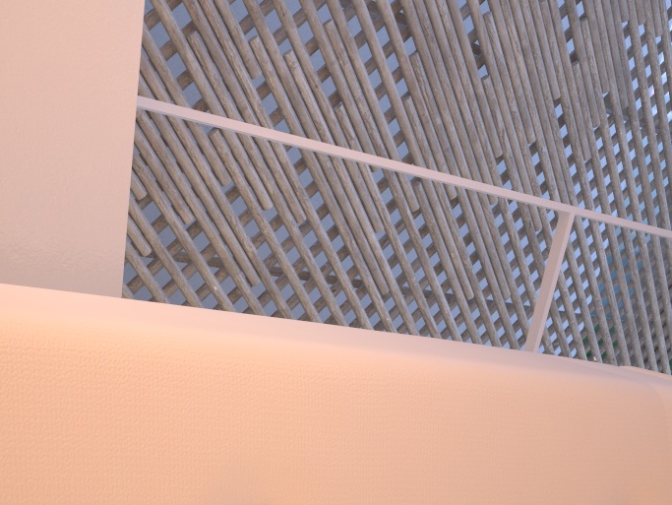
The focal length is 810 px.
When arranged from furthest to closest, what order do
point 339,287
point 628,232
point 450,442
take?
point 628,232
point 339,287
point 450,442

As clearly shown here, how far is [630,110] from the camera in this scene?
361cm

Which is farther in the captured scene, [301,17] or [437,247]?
[437,247]

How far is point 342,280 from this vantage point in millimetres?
2852

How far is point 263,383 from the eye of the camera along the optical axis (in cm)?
35

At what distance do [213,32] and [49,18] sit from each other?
190 cm

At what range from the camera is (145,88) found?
2.39 meters

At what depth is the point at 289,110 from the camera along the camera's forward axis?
8.74 ft

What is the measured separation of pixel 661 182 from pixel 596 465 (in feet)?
11.7

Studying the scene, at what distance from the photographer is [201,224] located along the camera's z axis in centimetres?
253

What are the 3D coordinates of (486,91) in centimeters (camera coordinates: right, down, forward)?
(50, -49, 314)

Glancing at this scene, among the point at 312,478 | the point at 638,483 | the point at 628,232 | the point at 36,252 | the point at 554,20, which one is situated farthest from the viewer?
the point at 628,232

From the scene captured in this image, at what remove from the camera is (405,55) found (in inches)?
114

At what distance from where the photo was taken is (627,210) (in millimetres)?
3804

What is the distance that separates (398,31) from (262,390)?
2.62 m

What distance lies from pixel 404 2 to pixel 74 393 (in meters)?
2.69

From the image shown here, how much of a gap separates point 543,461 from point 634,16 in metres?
3.35

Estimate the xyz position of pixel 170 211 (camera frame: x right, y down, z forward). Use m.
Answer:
(-0.46, -0.11, 2.46)

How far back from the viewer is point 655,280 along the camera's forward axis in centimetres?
402

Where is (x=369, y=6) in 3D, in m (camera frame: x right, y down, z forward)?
(0.09, -0.68, 2.94)

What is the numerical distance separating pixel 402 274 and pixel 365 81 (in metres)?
0.64

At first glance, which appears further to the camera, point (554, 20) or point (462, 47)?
point (554, 20)

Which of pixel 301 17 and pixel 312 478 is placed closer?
pixel 312 478
